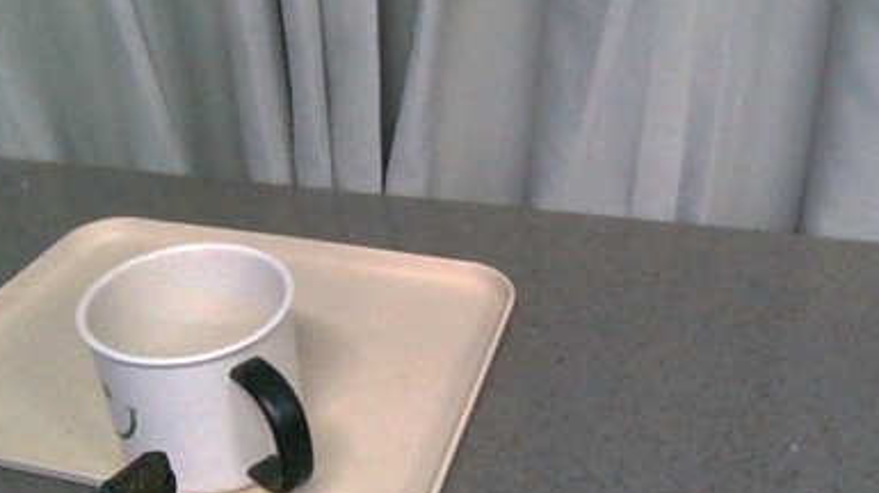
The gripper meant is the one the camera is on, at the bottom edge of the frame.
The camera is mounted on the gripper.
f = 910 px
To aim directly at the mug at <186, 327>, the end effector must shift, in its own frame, down.
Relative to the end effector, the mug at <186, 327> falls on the left.
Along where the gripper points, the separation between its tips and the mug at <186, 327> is 30 cm.
